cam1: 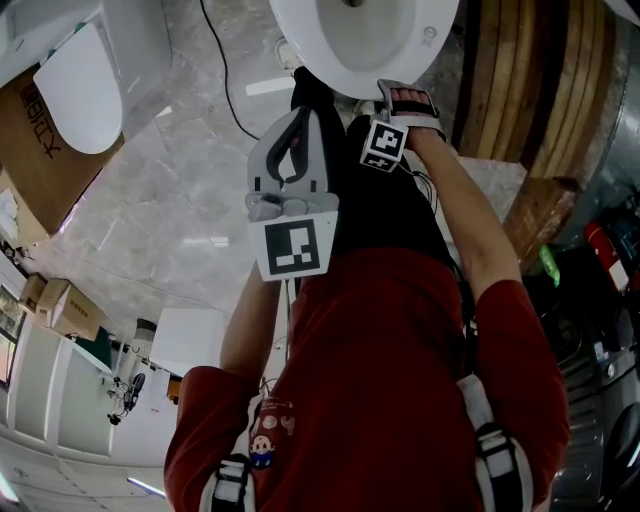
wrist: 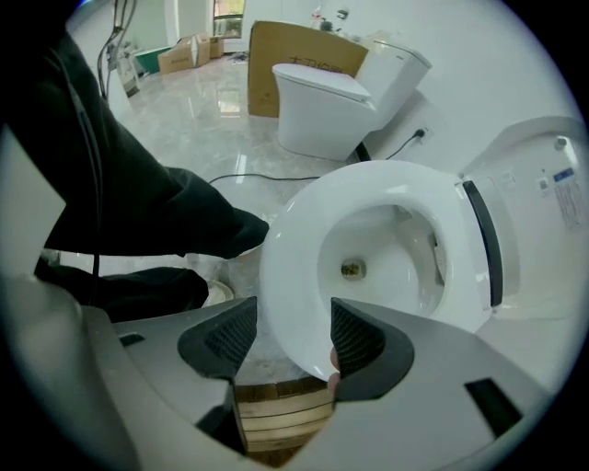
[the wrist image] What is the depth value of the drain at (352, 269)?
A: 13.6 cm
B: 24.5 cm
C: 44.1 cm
C
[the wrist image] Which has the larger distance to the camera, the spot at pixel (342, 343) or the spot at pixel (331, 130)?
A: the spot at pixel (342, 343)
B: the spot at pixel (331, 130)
B
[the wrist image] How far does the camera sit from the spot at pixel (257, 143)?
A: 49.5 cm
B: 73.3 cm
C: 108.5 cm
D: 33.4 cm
B
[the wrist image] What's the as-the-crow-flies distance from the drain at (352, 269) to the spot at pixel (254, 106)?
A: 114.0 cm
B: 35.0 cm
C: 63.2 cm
A
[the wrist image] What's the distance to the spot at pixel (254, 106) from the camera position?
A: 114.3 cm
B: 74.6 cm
B
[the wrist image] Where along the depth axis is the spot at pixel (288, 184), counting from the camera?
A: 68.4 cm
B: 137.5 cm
A
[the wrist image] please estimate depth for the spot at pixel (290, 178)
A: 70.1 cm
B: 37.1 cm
A
